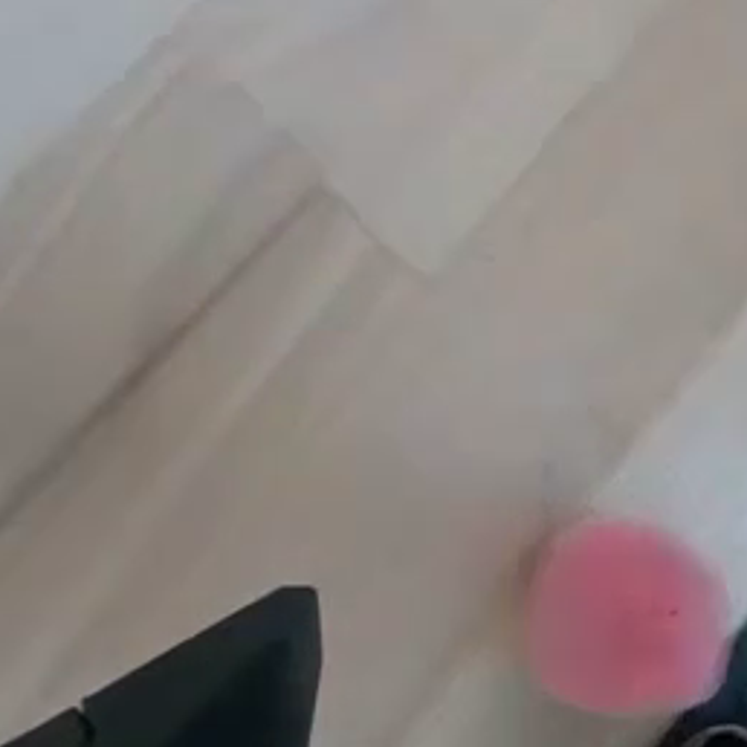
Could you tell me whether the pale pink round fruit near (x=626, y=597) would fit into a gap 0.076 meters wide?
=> Yes
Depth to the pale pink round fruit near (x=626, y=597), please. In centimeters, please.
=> 14.1
